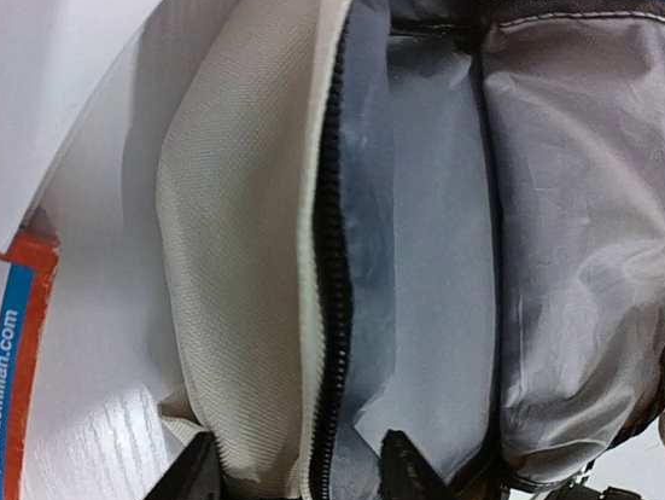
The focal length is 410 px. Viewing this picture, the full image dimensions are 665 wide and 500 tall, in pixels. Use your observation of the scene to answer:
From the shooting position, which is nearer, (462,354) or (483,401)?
(462,354)

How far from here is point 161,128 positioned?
3.88 inches

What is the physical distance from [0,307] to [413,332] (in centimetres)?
13.6

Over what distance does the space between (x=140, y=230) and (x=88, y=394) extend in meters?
0.048

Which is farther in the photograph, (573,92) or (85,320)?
(573,92)

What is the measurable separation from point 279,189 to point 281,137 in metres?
0.010

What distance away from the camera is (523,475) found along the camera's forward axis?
234mm

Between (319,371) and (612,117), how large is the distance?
6.55 inches

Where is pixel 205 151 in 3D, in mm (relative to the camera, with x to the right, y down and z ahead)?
(-26, -21, 82)

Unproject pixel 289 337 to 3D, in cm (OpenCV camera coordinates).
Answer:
(-0.9, 1.8, 8.2)

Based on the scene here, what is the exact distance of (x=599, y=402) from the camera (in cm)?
20.8

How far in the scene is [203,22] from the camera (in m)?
0.100

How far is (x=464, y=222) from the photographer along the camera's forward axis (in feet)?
0.562

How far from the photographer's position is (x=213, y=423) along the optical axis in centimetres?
8.6

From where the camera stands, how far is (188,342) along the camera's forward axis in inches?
3.44

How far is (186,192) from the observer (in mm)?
84

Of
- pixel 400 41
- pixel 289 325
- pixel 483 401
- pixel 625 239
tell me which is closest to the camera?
pixel 289 325

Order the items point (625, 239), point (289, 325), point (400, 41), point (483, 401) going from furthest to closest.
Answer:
1. point (483, 401)
2. point (625, 239)
3. point (400, 41)
4. point (289, 325)

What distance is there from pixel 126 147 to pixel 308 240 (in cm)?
5.7

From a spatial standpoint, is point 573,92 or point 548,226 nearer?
point 573,92

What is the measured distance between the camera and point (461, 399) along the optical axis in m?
0.196

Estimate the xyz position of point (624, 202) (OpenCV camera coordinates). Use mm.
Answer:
(143, -22, 166)

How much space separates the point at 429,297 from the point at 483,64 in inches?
4.19
